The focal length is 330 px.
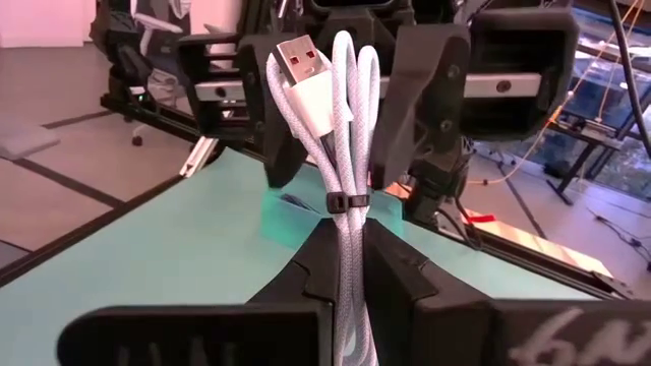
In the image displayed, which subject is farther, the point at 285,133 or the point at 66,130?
the point at 66,130

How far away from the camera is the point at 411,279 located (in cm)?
6.7

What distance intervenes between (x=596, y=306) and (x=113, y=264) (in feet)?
1.262

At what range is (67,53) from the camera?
3343 mm

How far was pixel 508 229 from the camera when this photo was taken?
0.639 m

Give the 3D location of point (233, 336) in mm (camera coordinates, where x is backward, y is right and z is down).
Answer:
(-34, -9, 16)

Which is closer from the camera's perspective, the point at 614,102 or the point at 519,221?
the point at 519,221

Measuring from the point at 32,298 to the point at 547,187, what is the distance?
454.7cm

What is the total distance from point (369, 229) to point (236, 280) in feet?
0.979

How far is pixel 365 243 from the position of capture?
9.0cm

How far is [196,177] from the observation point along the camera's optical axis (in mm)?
507

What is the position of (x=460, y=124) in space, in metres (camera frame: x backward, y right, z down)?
(-0.168, 0.070, -0.028)

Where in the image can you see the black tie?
(348, 201)

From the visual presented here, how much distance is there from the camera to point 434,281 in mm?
66

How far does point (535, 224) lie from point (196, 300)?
314.4 cm

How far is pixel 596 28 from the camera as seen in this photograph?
132.45 inches

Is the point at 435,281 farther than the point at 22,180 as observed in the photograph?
No

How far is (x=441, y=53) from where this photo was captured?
0.133 meters
